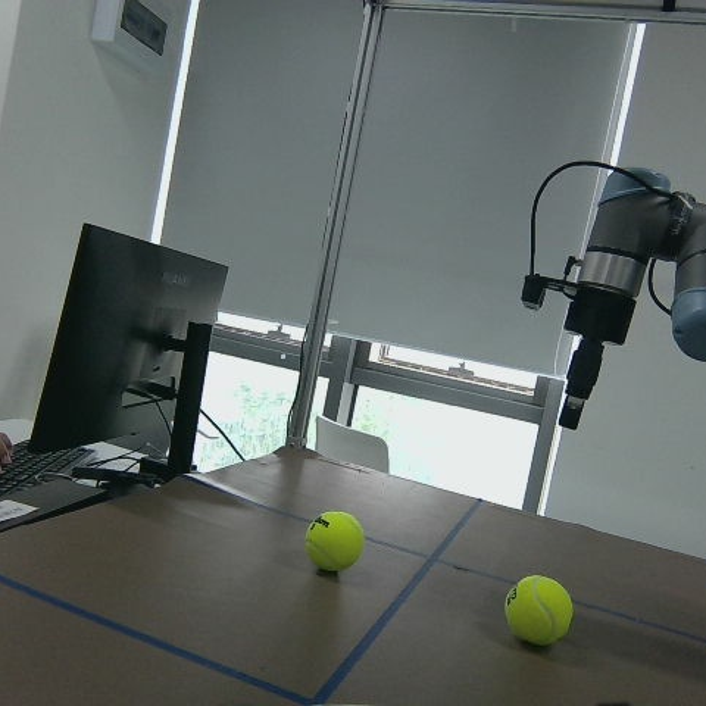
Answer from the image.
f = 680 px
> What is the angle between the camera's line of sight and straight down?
around 87°
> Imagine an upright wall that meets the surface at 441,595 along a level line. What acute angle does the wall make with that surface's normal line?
around 0°
